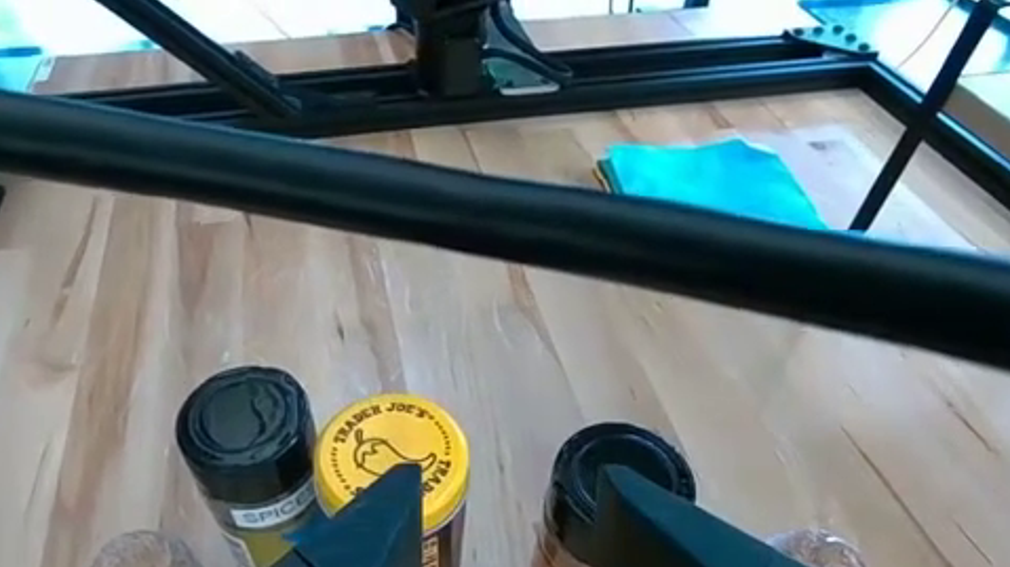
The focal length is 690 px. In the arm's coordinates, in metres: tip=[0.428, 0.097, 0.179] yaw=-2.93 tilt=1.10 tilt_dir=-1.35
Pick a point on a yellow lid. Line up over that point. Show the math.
Yellow lid: pixel (391, 428)
Going straight down, the gripper lands: below the image
Offset right in the image ≈ -0.030 m
Offset up in the image ≈ 0.075 m
Image right, in the arm's axes = (cos(yaw), sin(yaw)) = (cos(-2.93), sin(-2.93)) = (-0.978, -0.210)
Image up, in the arm's axes = (-sin(yaw), cos(yaw)) = (0.210, -0.978)
Move = offset right × image right + offset up × image up = -0.030 × (-0.978, -0.210) + 0.075 × (0.210, -0.978) = (0.045, -0.067) m
New position = tip + move = (0.428, 0.097) + (0.045, -0.067) = (0.473, 0.030) m
Distance to move = √(0.045² + (-0.067)²) = 0.081 m
Already lined up (within 0.02 m)? 0.081 ≥ 0.02, so no
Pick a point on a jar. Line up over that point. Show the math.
Jar: pixel (247, 424)
Going straight down, the gripper lands: below the image
Offset right in the image ≈ -0.077 m
Offset up in the image ≈ 0.079 m
Image right, in the arm's axes = (cos(yaw), sin(yaw)) = (cos(-2.93), sin(-2.93)) = (-0.978, -0.210)
Image up, in the arm's axes = (-sin(yaw), cos(yaw)) = (0.210, -0.978)
Move = offset right × image right + offset up × image up = -0.077 × (-0.978, -0.210) + 0.079 × (0.210, -0.978) = (0.092, -0.061) m
New position = tip + move = (0.428, 0.097) + (0.092, -0.061) = (0.520, 0.036) m
Distance to move = √(0.092² + (-0.061)²) = 0.110 m
Already lined up (within 0.02 m)? 0.110 ≥ 0.02, so no
